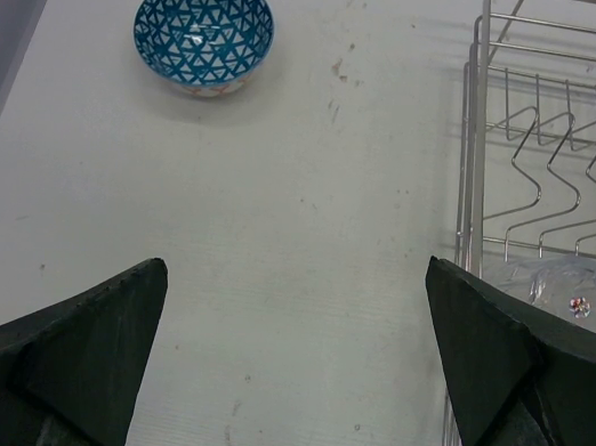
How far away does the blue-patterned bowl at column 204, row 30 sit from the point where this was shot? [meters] The camera is 0.422 m from the blue-patterned bowl at column 204, row 30.
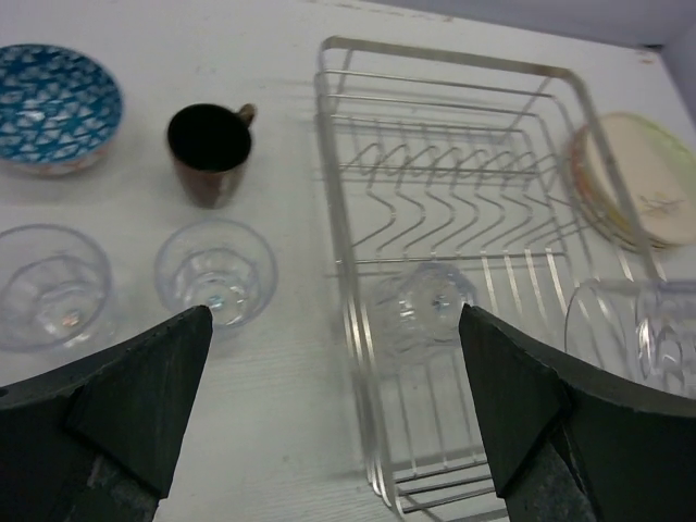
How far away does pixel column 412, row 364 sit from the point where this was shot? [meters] The camera is 0.411 m from pixel column 412, row 364.
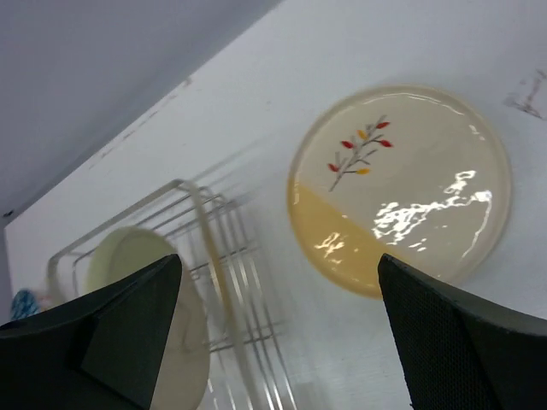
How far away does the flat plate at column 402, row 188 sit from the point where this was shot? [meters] The camera is 0.327 m from the flat plate at column 402, row 188.
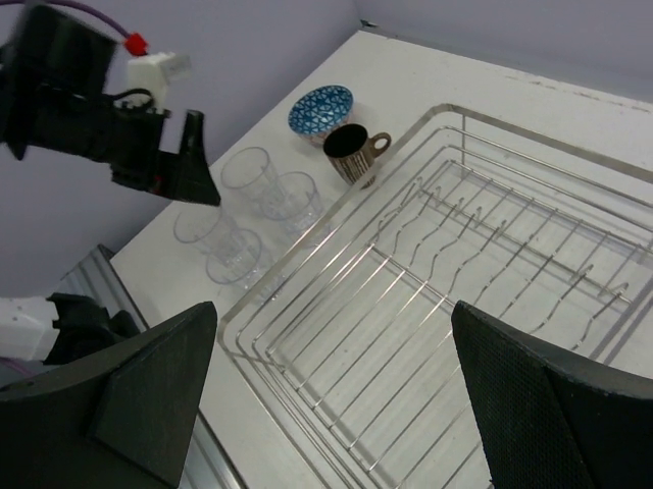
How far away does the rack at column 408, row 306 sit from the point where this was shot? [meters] The camera is 0.497 m from the rack at column 408, row 306.
